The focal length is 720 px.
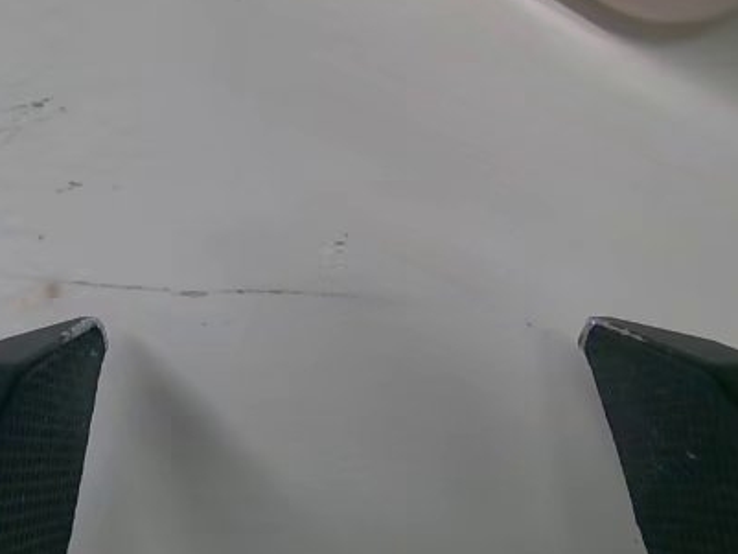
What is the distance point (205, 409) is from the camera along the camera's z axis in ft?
0.353

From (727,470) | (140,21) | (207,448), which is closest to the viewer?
(727,470)

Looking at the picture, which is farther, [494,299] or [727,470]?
[494,299]

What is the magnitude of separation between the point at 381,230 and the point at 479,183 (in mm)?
20

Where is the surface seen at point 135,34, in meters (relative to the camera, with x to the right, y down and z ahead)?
(-0.042, -0.044, 0.125)

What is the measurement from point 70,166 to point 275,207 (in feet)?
0.116

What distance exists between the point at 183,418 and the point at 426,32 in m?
0.083

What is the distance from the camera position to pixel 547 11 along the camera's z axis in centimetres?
14.3

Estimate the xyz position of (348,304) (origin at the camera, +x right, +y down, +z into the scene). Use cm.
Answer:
(-0.4, 0.4, 11.7)

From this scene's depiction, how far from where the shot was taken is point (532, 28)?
0.141 meters

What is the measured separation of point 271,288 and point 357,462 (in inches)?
1.20

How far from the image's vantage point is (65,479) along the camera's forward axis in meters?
0.082

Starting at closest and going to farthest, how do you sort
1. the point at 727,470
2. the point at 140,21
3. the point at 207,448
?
the point at 727,470 < the point at 207,448 < the point at 140,21

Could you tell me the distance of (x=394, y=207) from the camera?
0.123m

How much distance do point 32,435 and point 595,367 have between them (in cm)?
7.7

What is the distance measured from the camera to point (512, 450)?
0.366 ft

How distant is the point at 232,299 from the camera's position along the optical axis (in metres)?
0.114

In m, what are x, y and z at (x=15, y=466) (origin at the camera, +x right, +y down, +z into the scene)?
(-0.035, 0.019, 0.068)

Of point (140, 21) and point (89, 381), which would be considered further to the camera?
point (140, 21)

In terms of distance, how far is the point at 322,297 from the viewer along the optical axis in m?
0.116

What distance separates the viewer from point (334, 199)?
4.79 inches
